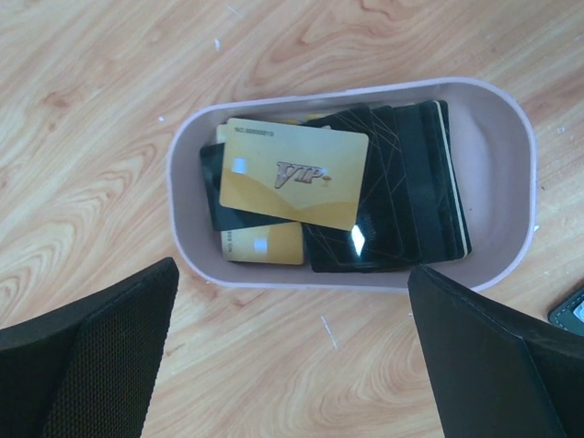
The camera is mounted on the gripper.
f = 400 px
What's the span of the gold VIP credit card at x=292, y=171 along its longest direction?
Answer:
84 millimeters
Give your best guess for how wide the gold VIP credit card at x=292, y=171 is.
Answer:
53 millimeters
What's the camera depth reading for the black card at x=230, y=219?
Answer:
249 millimeters
